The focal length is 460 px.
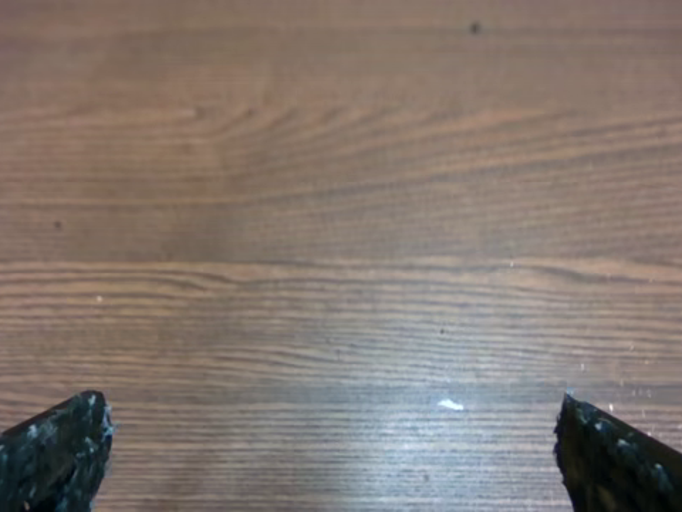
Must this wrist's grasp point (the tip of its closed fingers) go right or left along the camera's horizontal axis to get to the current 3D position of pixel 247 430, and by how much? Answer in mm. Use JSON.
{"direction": "left", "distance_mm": 44}

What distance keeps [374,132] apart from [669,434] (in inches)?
9.30

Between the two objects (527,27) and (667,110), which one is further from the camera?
(527,27)

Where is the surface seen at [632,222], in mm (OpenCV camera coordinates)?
(178, -20, 279)

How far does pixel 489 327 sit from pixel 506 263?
0.137 feet

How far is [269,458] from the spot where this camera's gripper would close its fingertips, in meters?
0.137

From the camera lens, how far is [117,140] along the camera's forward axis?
307 millimetres

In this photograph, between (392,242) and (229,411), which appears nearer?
(229,411)

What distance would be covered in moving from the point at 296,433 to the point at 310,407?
1.3 cm

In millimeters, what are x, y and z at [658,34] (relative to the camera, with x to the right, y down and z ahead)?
(256, -178, 368)

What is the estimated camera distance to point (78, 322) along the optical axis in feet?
0.805

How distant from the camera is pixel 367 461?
0.702 feet

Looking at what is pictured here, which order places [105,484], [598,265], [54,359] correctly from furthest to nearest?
[598,265]
[54,359]
[105,484]

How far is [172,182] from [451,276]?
18.0 centimetres

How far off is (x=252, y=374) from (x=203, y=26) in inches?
11.16

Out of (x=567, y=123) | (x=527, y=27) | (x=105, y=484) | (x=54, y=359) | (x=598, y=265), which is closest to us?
(x=105, y=484)

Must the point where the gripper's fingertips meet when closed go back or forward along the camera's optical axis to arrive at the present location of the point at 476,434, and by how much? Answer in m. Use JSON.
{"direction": "forward", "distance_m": 0.125}

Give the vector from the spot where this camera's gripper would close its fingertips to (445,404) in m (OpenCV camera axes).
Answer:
(0.052, 0.039, 0.132)

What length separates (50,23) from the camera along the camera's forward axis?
0.366 metres

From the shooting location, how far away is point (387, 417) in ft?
0.734

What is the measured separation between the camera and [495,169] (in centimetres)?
29.8

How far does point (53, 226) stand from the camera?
274 millimetres

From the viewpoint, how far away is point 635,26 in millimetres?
373

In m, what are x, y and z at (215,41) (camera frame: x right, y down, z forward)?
(-0.097, -0.165, 0.356)

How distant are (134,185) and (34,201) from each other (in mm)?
60

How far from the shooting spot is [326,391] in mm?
229
